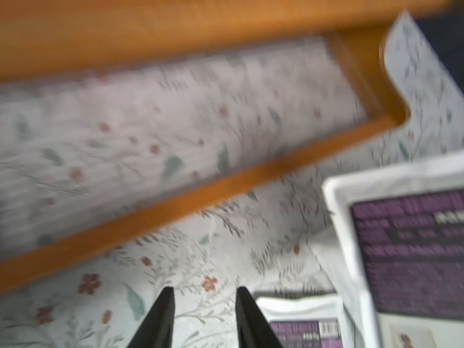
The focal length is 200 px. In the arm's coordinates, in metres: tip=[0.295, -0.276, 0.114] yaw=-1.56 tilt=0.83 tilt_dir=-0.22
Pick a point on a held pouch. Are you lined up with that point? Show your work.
Held pouch: pixel (429, 251)
Going straight down, the gripper lands at: (177, 277)
Offset right in the image ≈ 0.111 m
Offset up in the image ≈ 0.018 m
Image right, in the arm's axes = (cos(yaw), sin(yaw)) = (cos(-1.56), sin(-1.56)) = (0.011, -1.000)
Image up, in the arm's axes = (-sin(yaw), cos(yaw)) = (1.000, 0.011)
Move = offset right × image right + offset up × image up = 0.111 × (0.011, -1.000) + 0.018 × (1.000, 0.011) = (0.019, -0.111) m
Goal = tip + move = (0.295, -0.276) + (0.019, -0.111) = (0.314, -0.387) m
Distance to move = √(0.019² + (-0.111)²) = 0.113 m
Lined up (within 0.02 m)? 0.113 ≥ 0.02, so no
